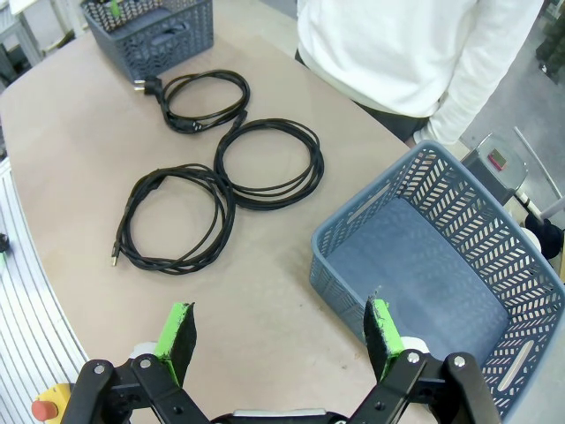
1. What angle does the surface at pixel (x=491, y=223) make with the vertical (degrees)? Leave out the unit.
4
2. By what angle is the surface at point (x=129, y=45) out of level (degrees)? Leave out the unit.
85
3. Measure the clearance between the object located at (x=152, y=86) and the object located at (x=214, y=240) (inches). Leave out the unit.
1.9
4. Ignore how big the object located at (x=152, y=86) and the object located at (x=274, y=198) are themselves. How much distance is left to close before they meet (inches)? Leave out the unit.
0.9
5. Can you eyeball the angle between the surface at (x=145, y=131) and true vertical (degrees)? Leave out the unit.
90
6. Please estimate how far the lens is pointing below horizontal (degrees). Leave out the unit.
64
